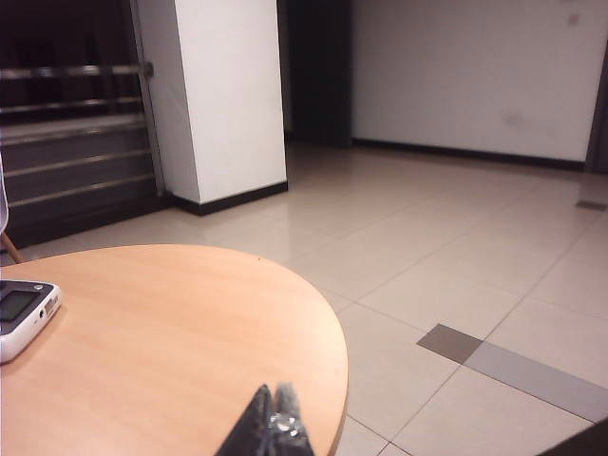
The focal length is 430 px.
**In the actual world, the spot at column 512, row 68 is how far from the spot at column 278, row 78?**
Estimated: 2.56 m.

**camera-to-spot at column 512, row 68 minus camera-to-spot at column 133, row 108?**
0.97 m behind.

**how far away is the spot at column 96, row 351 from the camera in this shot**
Maybe 0.61 m.

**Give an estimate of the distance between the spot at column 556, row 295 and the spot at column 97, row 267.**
About 2.24 m apart.

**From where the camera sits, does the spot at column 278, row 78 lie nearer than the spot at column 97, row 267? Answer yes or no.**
no

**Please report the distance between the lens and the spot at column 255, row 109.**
Roughly 3.81 m.

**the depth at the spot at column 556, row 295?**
The depth is 2.27 m.

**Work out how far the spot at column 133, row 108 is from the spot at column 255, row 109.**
Estimated: 1.01 m.

